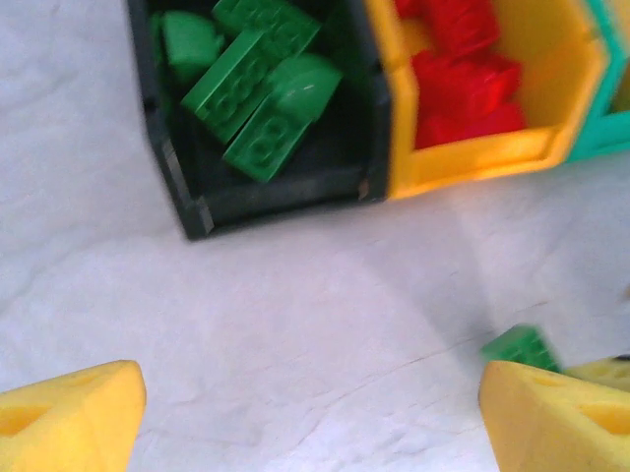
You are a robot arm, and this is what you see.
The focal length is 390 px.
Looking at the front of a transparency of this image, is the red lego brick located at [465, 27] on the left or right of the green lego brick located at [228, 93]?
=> right
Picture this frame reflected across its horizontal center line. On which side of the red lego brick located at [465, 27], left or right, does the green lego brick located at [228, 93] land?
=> left
